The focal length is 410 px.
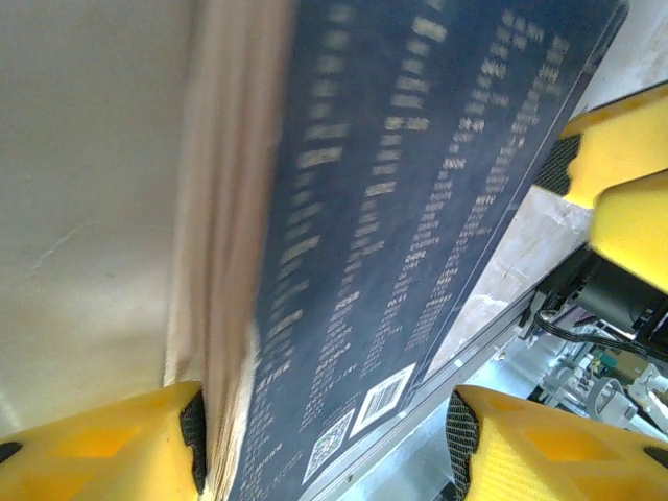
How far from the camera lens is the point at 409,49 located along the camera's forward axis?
0.243ft

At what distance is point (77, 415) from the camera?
0.07m

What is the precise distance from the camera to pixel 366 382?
0.499 ft

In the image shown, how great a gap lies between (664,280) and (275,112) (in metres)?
0.09

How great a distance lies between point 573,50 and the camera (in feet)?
0.39

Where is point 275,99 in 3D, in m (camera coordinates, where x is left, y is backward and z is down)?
(0.008, -0.061, -0.023)

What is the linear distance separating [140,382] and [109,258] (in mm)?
35

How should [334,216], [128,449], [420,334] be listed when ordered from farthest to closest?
[420,334] > [334,216] > [128,449]

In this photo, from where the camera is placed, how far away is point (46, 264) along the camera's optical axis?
0.207 ft

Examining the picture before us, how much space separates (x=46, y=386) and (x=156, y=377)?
0.02m

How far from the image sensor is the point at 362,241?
0.317 feet

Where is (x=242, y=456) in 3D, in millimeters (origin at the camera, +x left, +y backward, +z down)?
(21, -101, 50)

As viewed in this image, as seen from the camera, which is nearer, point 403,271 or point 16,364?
point 16,364

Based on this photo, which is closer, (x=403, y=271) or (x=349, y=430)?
(x=403, y=271)

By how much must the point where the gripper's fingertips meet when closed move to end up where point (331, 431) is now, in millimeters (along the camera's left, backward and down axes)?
(-1, -57, 31)

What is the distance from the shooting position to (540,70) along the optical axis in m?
0.11

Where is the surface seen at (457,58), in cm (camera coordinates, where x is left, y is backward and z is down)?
(-2.7, -8.5, -4.1)

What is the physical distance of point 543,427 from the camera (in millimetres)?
71

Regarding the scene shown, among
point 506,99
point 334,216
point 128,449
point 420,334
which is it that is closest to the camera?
point 128,449

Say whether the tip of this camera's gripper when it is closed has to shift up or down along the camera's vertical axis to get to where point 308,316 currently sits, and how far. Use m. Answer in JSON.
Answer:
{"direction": "up", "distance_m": 0.020}

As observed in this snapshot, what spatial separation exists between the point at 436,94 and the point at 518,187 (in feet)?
0.26

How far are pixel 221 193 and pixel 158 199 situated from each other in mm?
11

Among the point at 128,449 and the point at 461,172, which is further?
the point at 461,172

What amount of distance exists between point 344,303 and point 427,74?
56 millimetres

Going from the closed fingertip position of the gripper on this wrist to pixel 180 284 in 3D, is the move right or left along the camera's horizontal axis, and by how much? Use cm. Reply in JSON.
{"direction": "left", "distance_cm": 3.0}

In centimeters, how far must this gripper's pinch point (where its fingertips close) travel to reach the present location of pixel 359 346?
3.6

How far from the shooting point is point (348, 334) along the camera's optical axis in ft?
0.39
